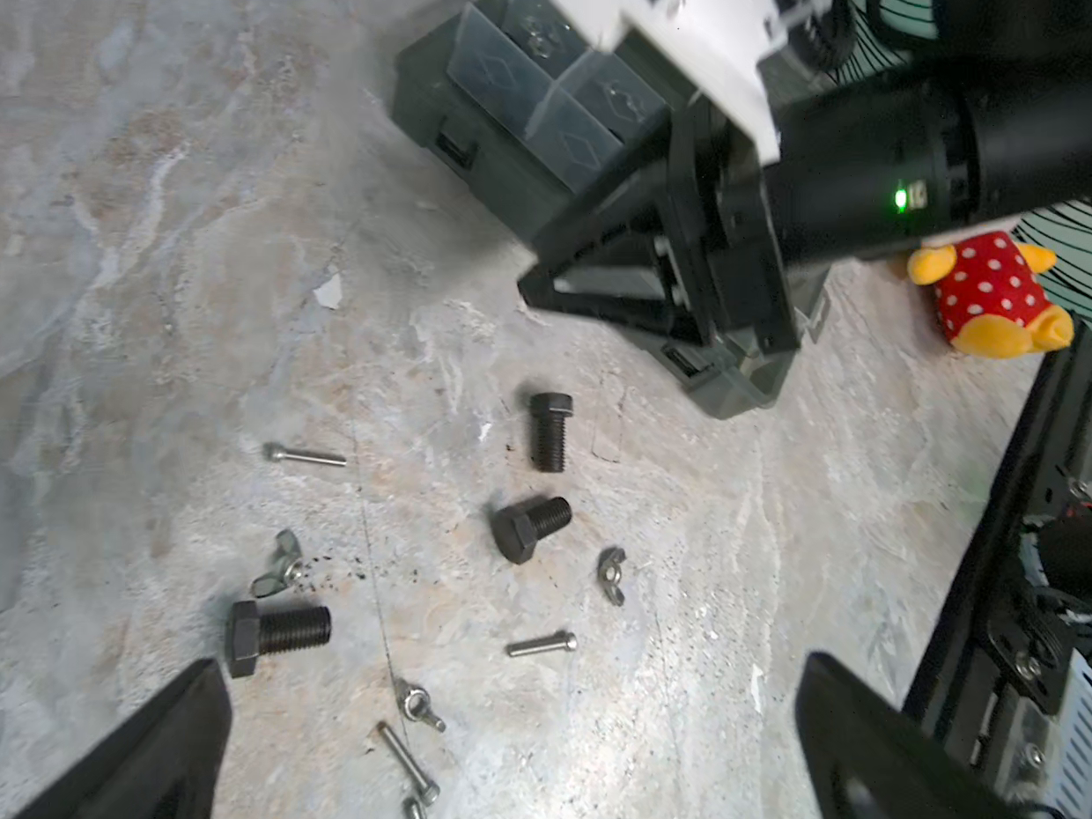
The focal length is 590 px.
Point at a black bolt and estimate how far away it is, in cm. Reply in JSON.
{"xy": [294, 629], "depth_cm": 25.2}
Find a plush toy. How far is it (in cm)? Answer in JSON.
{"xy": [999, 320], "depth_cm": 47.2}
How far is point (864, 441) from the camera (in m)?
0.437
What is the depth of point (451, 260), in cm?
36.8
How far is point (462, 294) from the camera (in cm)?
36.1
